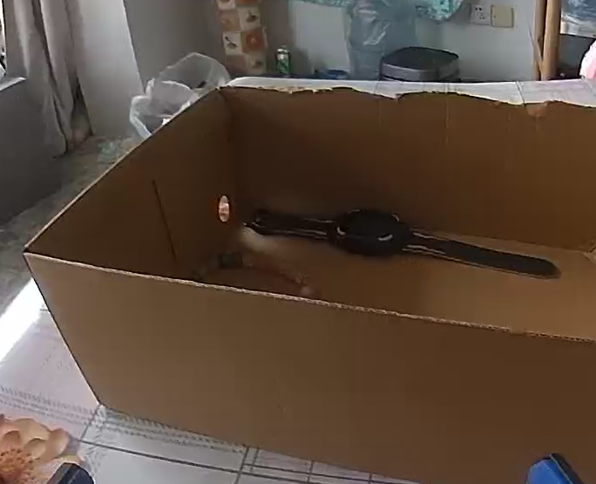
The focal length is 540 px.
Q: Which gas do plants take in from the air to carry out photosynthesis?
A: Plants take in carbon dioxide for photosynthesis.
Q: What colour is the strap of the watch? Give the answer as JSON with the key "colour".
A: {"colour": "black"}
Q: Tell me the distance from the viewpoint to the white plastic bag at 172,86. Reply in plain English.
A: The z-distance from the camera to the white plastic bag at 172,86 is 1.709m.
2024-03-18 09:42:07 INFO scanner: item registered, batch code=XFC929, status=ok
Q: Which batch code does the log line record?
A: XFC929
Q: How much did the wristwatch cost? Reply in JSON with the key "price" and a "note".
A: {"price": null, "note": "The photo can't show what the watch cost."}
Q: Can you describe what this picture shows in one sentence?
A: An open cardboard box holding a black wristwatch and a bracelet-like loop sits on a table with a checked cloth, with a plastic bag and other household items behind it.
